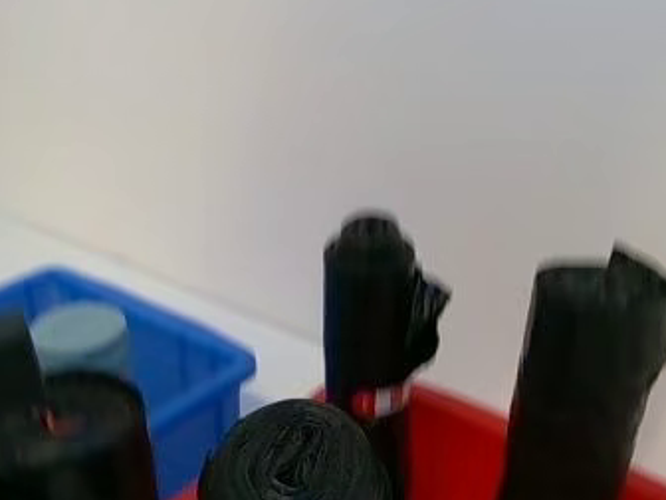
- Which is farther out, the black roll at <298, 493> or the spot at <544, 205>? Answer in a sentence.
- Looking at the black roll at <298, 493> and the spot at <544, 205>, the one further back is the spot at <544, 205>.
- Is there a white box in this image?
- no
